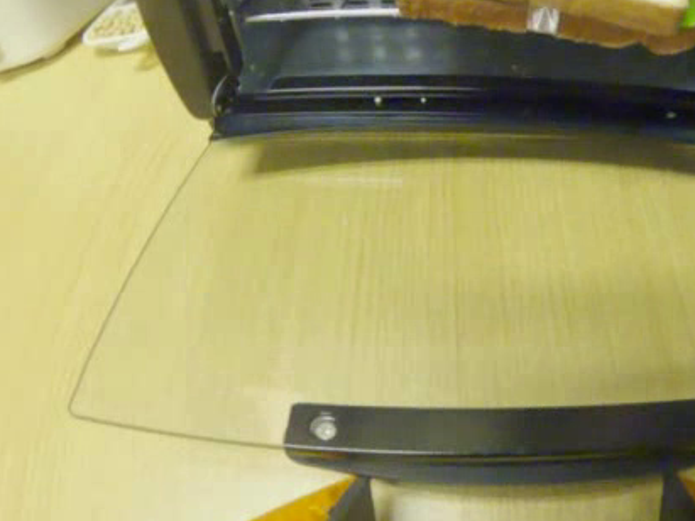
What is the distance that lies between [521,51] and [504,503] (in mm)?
246

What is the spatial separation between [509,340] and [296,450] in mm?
89

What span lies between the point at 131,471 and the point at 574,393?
16.6 cm

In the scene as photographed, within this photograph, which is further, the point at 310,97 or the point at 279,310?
the point at 310,97

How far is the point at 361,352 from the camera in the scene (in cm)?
19.9

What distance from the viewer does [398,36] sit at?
285 mm

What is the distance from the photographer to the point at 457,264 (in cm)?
21.7

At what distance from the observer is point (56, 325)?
0.230 meters

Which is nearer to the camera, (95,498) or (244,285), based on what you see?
(95,498)

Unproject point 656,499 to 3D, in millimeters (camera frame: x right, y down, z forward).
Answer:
(95, 92, 144)

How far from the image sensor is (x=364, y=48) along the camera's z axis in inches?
11.20

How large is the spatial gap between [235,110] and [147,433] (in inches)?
6.48

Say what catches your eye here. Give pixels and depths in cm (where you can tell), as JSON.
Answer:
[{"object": "door handle", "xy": [540, 432], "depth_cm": 14.3}, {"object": "glass door", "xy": [477, 286]}, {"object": "toaster oven", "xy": [332, 63], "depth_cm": 28.1}]

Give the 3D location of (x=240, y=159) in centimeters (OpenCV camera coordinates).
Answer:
(-5.7, -5.8, 27.8)

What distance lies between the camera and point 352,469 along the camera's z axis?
161mm

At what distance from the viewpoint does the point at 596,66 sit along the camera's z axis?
248 mm

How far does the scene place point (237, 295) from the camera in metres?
0.224

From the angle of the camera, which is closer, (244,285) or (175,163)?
(244,285)
